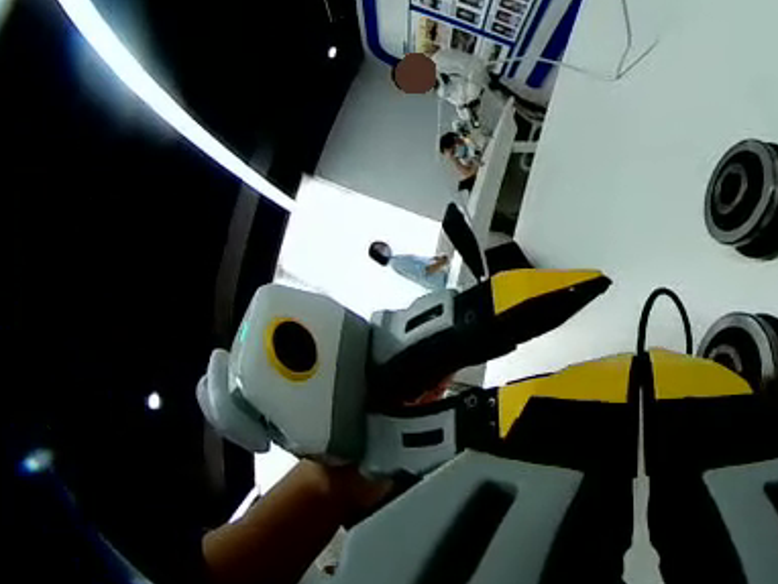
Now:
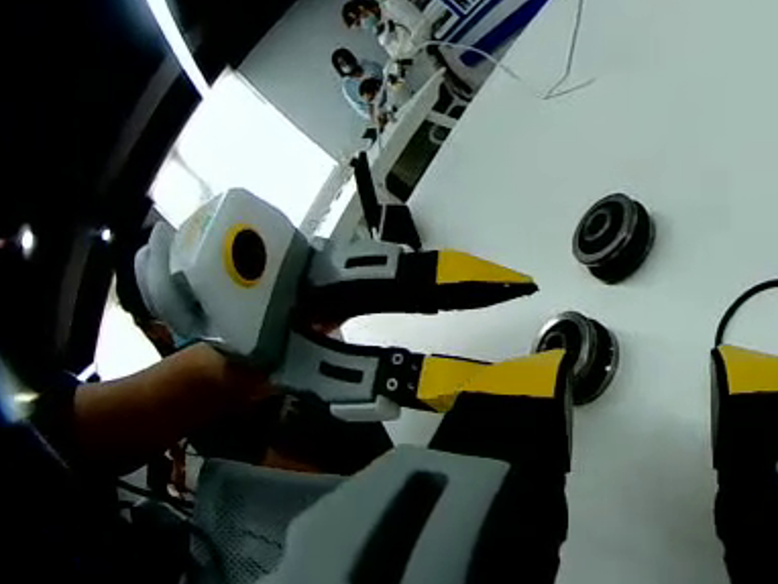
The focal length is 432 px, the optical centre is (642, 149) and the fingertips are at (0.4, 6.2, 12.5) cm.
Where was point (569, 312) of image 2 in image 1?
[730, 314]
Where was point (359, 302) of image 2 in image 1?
[438, 364]
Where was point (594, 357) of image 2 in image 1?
out of view
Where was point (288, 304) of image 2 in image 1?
[358, 388]
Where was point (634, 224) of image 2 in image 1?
out of view
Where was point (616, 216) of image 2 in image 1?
[752, 170]
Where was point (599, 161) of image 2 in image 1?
[704, 115]
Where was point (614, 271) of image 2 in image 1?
[771, 241]
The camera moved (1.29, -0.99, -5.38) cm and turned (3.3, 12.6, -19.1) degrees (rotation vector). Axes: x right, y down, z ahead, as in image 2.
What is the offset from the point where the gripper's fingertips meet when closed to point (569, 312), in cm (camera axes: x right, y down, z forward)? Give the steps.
Same point in image 1: (730, 314)
Lens distortion: small
With the camera's turn undone = (730, 314) rotated by (-3.3, -12.6, 19.1) degrees = (573, 346)
Shift in y = 346 - 312 = 34 px
Pixels from centre = 346 - 149 = 197 px
Depth = (focal length · move down - pixels from centre · move ahead) / shift = (432 · (-0.99) - 197 · (-5.38)) / 34 = (-427.68 - (-1059.86)) / 34 = 632.18 / 34 = 18.6 cm
Right of the camera ≈ -3.3 cm
Down from the camera ≈ 7.4 cm
Offset = (right, down, depth) - fingertips = (-3.3, 7.4, 18.6) - (0.4, 6.2, 12.5) = (-3.7, 1.2, 6.1) cm
Between the fingers? no
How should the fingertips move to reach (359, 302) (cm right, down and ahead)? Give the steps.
Same point in image 1: (438, 364)
Lens distortion: too large to triangulate
Depth ≈ 17.4 cm
Right of the camera ≈ -14.3 cm
Down from the camera ≈ 7.7 cm
Offset = (right, down, depth) - fingertips = (-14.3, 7.7, 17.4) - (0.4, 6.2, 12.5) = (-14.7, 1.5, 4.9) cm
Between the fingers? no
